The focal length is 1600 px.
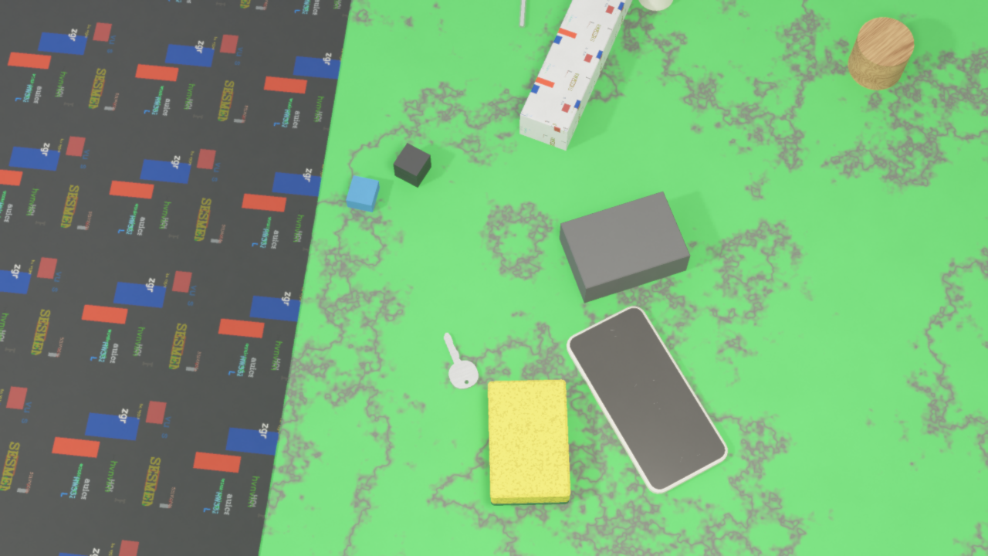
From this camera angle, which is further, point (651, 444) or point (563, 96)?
point (563, 96)

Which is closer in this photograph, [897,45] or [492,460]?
[492,460]

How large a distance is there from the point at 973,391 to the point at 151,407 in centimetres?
112.5

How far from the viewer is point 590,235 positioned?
4.465 feet

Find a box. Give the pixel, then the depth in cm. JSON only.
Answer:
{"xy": [624, 246], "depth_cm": 135.7}

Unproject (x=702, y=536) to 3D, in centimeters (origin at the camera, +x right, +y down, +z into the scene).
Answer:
(16.9, 21.0, 129.8)

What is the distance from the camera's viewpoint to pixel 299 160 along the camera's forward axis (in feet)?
7.258

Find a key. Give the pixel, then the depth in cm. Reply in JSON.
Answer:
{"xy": [460, 368], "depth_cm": 134.9}

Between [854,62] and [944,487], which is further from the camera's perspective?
[854,62]

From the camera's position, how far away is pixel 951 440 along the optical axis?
4.355 feet

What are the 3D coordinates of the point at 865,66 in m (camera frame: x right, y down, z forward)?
(0.332, -0.189, 1.427)

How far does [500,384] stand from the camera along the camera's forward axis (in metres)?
1.318

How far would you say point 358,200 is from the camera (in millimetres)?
1397

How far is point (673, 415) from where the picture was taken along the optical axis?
1328 millimetres

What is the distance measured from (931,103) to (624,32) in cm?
28.5

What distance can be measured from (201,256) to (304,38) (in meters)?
0.360

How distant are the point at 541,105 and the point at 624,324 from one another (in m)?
0.209

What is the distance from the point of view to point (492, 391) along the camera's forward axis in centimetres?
131.5

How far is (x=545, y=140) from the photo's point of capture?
4.689 feet
